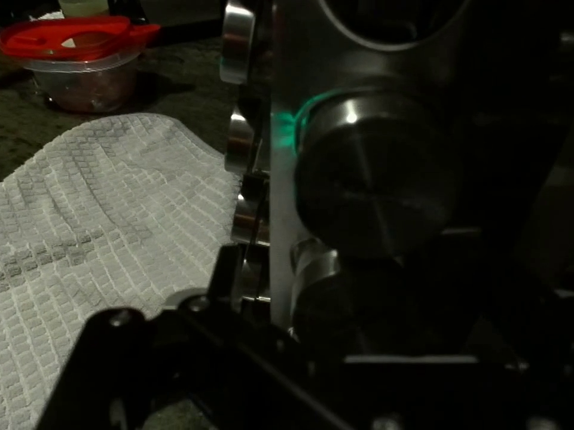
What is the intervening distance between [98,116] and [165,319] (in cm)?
61.7

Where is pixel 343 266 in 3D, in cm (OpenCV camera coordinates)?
(1.8, 1.7, 14.5)

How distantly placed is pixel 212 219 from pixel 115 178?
0.165m

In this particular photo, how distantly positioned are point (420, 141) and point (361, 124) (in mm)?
15

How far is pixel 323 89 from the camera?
0.125 m

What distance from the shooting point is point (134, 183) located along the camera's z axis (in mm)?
511

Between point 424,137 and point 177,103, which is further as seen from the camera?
point 177,103

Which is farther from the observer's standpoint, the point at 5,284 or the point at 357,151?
the point at 5,284

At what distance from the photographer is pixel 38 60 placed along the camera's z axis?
598 mm

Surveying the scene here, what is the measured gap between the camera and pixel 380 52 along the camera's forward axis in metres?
0.116

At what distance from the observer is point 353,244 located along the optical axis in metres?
0.123

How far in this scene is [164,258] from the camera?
404mm

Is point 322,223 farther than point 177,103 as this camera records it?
No

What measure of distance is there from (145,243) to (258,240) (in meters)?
0.201

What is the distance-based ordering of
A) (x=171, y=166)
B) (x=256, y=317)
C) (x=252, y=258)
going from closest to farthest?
1. (x=252, y=258)
2. (x=256, y=317)
3. (x=171, y=166)

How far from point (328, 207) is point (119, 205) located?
0.411 m

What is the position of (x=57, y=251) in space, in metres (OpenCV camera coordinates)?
(-0.219, 0.035, 0.413)

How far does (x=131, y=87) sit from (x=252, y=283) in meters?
0.503

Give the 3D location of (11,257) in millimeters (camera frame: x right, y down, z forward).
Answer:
(-254, 40, 398)

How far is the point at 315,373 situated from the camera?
3.30 inches

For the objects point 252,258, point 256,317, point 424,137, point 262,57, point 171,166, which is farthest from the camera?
point 171,166

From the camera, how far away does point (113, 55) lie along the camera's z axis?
609 millimetres

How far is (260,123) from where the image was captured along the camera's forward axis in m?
0.225
